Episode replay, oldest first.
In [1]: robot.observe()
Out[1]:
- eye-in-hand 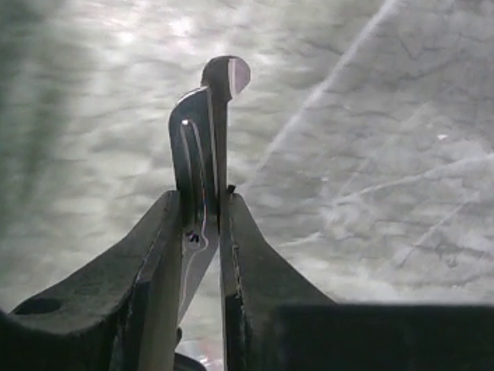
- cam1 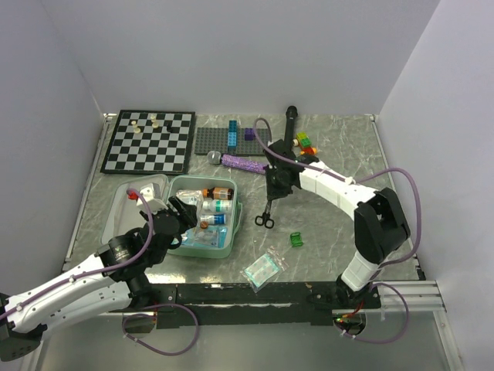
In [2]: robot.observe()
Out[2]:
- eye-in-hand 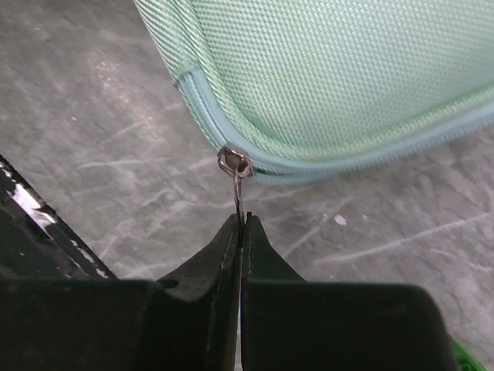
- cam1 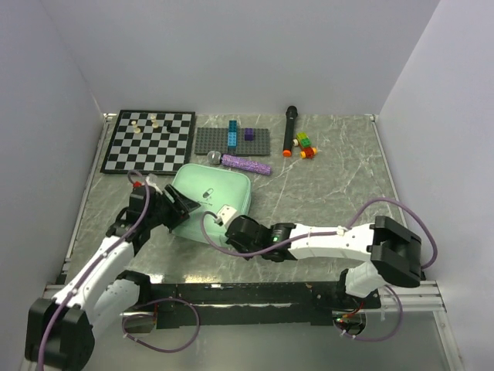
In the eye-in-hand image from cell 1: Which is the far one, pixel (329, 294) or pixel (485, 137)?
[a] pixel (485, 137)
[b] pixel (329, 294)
b
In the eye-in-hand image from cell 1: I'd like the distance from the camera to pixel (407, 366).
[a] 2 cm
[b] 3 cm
b
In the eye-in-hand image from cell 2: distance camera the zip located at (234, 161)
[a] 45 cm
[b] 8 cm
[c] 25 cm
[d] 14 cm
d
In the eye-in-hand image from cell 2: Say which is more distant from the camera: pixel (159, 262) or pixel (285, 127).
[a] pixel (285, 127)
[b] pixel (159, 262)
b
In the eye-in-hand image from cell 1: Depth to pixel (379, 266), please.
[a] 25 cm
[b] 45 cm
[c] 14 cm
a
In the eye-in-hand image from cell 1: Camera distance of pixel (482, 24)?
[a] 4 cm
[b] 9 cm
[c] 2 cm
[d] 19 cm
d
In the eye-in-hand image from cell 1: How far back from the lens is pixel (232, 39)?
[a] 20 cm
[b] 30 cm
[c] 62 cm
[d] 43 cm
a
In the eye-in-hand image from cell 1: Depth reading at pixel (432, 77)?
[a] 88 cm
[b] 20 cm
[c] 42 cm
b
